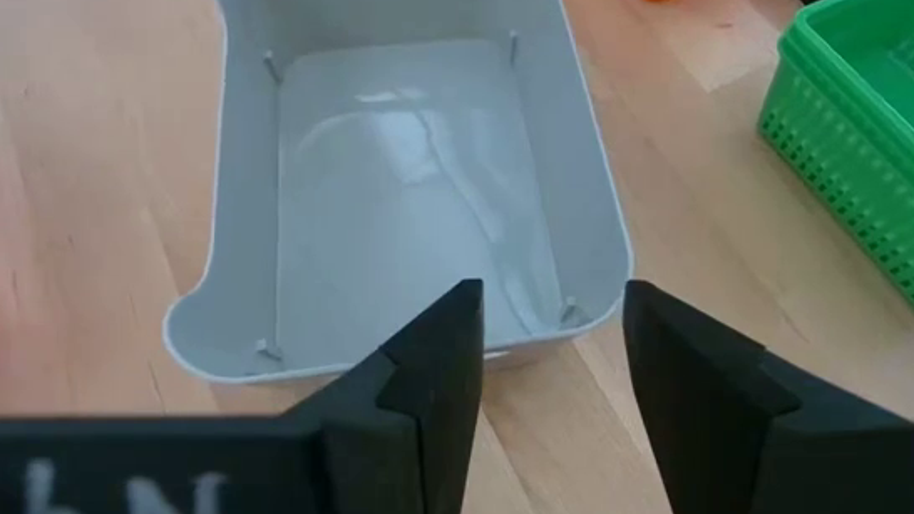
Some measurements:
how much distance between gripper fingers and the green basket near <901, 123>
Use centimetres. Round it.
Roughly 18 centimetres.
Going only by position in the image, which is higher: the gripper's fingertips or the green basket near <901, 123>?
The green basket near <901, 123>.
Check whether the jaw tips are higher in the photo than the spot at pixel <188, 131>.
No.
